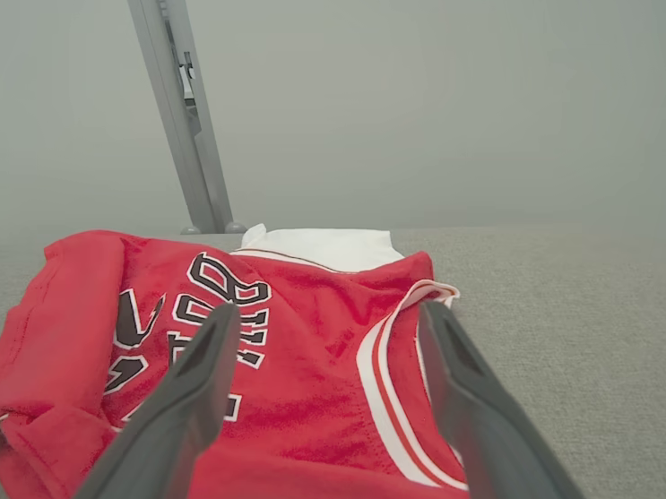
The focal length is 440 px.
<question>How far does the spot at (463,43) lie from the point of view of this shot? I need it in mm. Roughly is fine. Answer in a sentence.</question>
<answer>From the lens, the spot at (463,43) is about 563 millimetres away.</answer>
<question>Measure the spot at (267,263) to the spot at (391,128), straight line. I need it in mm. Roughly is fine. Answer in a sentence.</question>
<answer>As the crow flies, the spot at (267,263) to the spot at (391,128) is 387 millimetres.</answer>
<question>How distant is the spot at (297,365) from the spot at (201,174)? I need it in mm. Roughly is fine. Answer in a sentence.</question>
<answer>The distance separating the spot at (201,174) and the spot at (297,365) is roughly 541 millimetres.</answer>
